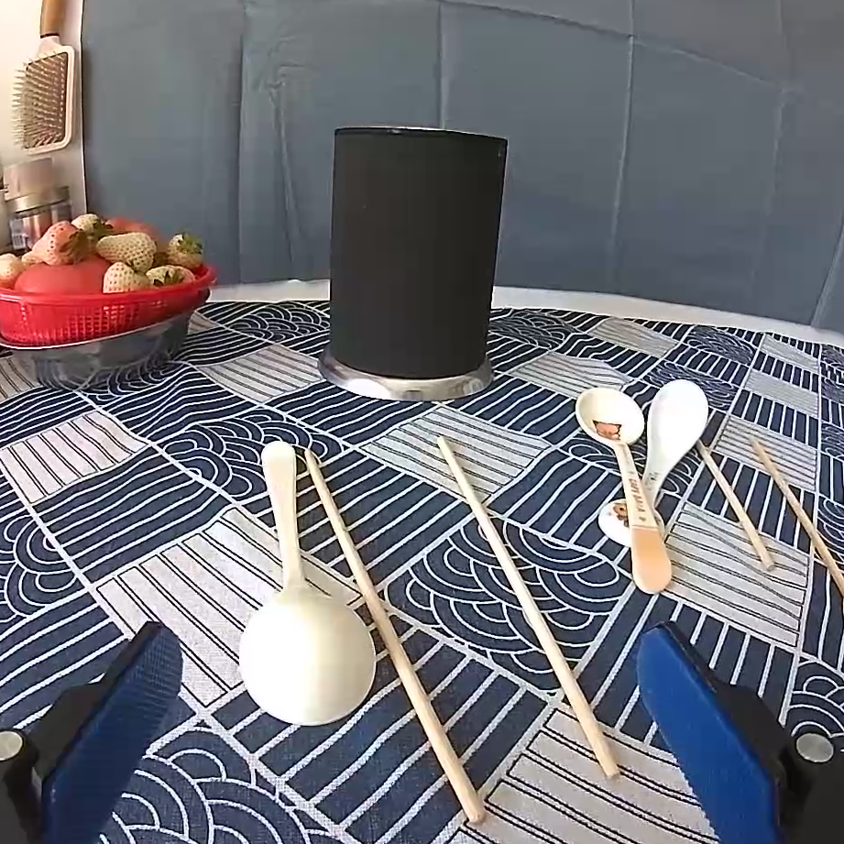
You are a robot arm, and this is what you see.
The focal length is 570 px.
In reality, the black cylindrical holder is 98 mm wide.
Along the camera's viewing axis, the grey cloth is 456 mm out.
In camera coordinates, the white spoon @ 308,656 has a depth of 153 mm.
